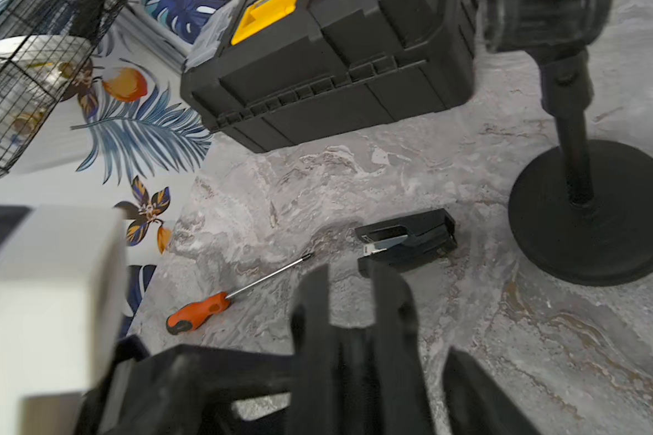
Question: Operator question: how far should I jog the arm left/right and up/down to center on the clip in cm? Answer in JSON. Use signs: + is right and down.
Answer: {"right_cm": 10.7, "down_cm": -7.1}

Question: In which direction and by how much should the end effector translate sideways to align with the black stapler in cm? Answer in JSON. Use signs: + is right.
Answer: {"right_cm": 7.7}

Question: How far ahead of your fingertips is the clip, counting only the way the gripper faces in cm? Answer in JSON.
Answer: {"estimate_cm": 11.3}

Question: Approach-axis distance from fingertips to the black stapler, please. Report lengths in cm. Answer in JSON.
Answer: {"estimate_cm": 23.4}

